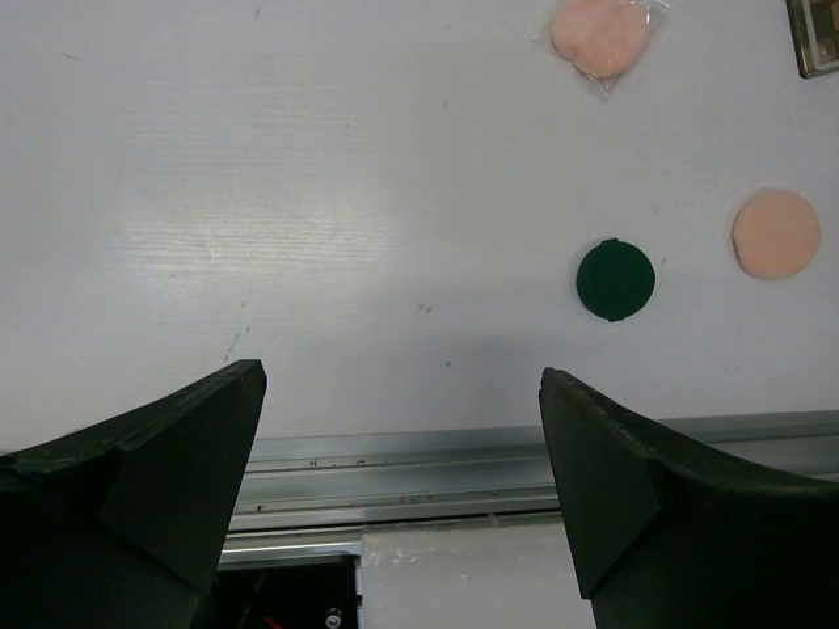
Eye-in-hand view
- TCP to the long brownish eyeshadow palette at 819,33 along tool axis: 27.9 centimetres
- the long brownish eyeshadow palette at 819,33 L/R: right
